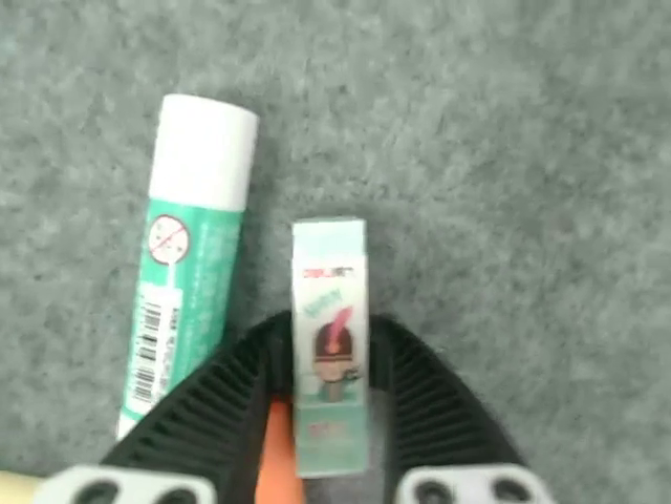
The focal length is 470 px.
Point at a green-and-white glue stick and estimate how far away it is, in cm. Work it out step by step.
Pixel: (188, 252)
Endpoints: (140, 265), (231, 278)
Apparent size = sqrt((231 - 140)^2 + (278 - 265)^2) = 92 px
Real size ≈ 1.8 cm
Depth = focal length * real size / apparent size = 470 * 1.8 / 92 = 9.2 cm
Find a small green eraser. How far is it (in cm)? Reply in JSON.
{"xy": [329, 263], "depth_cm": 10.0}
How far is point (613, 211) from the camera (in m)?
0.126
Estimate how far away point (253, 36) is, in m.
0.109
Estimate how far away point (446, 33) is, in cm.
11.4
